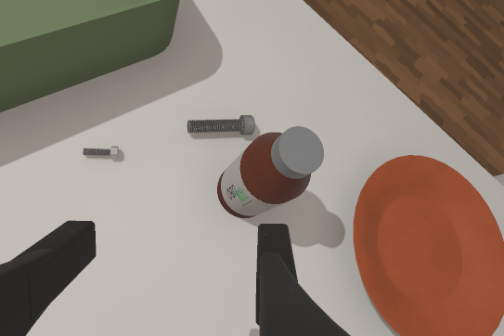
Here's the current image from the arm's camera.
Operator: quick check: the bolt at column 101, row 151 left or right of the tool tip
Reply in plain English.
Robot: Should be left.
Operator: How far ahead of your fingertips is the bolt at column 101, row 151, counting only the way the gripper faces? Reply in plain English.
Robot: 7.0 inches from the fingertips.
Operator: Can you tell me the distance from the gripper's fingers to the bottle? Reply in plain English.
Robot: 4.8 inches from the fingertips.
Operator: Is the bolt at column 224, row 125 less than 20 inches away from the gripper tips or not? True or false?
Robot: True
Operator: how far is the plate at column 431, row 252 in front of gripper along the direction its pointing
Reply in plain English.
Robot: The plate is 9.4 inches ahead.
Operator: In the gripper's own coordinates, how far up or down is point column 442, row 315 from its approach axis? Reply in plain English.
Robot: That's 6.4 inches down, gripper frame.
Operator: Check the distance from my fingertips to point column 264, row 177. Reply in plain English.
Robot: approx 4.9 inches
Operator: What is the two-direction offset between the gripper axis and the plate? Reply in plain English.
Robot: That's 7.6 inches right and 4.6 inches down.
